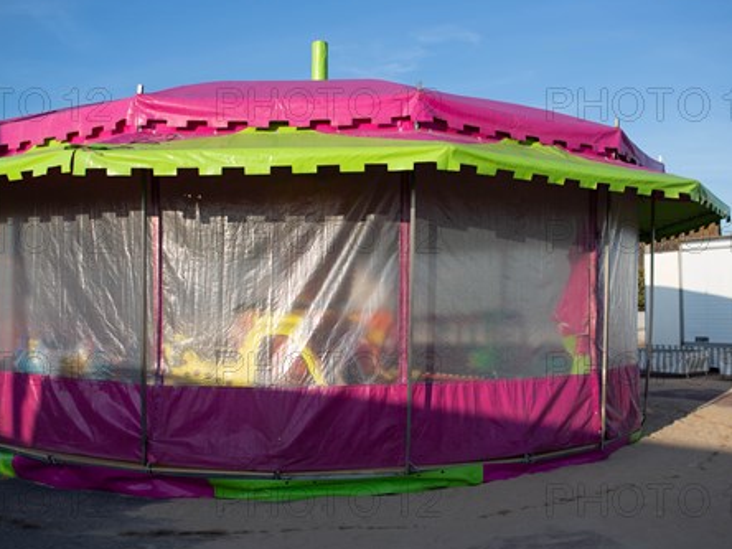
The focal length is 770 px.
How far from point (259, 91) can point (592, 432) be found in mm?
5092

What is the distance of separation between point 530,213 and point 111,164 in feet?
13.6

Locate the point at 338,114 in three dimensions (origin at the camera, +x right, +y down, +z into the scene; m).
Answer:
(-0.26, -1.56, 7.47)

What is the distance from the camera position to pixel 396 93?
750 centimetres

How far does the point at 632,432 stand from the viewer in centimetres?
936

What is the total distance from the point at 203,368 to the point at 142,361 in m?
0.60

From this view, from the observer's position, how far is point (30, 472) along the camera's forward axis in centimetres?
765

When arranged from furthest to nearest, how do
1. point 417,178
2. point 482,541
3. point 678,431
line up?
1. point 678,431
2. point 417,178
3. point 482,541

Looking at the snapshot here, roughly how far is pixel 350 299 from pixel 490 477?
7.28ft

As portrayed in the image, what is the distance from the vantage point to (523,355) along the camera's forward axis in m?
7.81

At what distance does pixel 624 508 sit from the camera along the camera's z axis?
647 cm

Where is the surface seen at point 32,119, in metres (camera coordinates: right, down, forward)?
(-3.65, -1.69, 8.43)

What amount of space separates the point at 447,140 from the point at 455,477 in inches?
125

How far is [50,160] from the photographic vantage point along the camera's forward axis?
6609 mm

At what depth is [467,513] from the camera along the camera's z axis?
6.38 metres

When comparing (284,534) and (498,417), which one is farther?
(498,417)

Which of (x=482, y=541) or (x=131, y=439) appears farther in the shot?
(x=131, y=439)

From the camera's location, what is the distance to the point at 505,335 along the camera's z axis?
25.3ft

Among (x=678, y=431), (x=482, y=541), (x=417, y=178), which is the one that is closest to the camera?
(x=482, y=541)

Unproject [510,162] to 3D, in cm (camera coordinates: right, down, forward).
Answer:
(123, -96, 653)

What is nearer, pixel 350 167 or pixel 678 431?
pixel 350 167

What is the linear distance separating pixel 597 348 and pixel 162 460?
478 centimetres

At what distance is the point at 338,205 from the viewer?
7.12 meters
